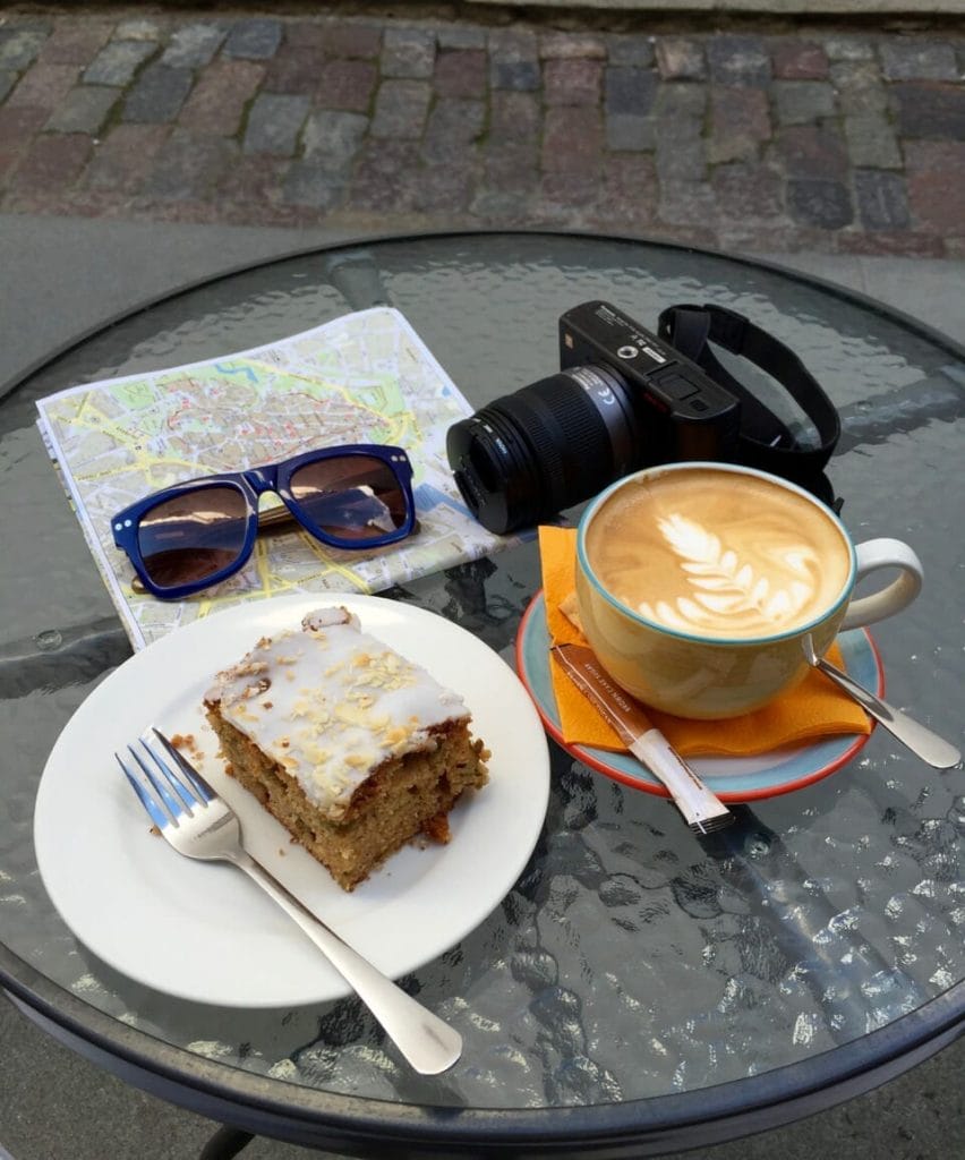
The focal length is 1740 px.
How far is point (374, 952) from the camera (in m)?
0.625
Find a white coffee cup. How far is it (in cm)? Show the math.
Pixel: (711, 590)
Edges: (579, 590), (920, 580)
Size in pixels = √((920 - 579)² + (590 - 580)²) = 341 px
Actual size ≈ 13.6 cm
Distance from the camera = focal length × actual size / size in pixels = 1740 × 13.6 / 341 = 69.4 cm
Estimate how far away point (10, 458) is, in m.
0.894
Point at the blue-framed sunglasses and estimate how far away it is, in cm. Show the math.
Pixel: (232, 518)
Edges: (121, 547), (411, 478)
Size in pixels = √((411 - 121)² + (547 - 478)²) = 298 px
Actual size ≈ 14.3 cm
Distance from the camera = focal length × actual size / size in pixels = 1740 × 14.3 / 298 = 83.5 cm
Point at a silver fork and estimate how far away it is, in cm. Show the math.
Pixel: (223, 841)
Edges: (129, 747), (449, 1064)
Size in pixels = √((449 - 129)² + (1064 - 747)²) = 450 px
Actual size ≈ 17.0 cm
Distance from the camera = focal length × actual size / size in pixels = 1740 × 17.0 / 450 = 65.7 cm
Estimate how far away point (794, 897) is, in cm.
68.9
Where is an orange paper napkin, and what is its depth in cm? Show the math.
Pixel: (679, 731)
Edges: (548, 631), (869, 731)
Size in pixels = √((869 - 548)² + (731 - 631)²) = 336 px
Actual size ≈ 13.5 cm
Distance from the camera = focal length × actual size / size in pixels = 1740 × 13.5 / 336 = 69.9 cm
